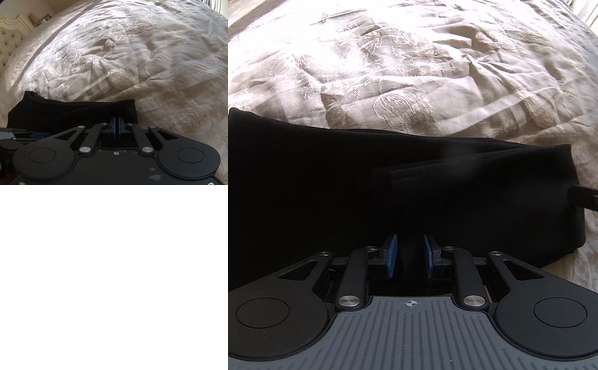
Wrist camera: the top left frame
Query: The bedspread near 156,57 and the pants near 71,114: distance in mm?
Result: 212
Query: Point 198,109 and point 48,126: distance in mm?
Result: 312
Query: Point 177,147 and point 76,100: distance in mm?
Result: 223
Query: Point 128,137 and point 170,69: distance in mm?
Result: 156
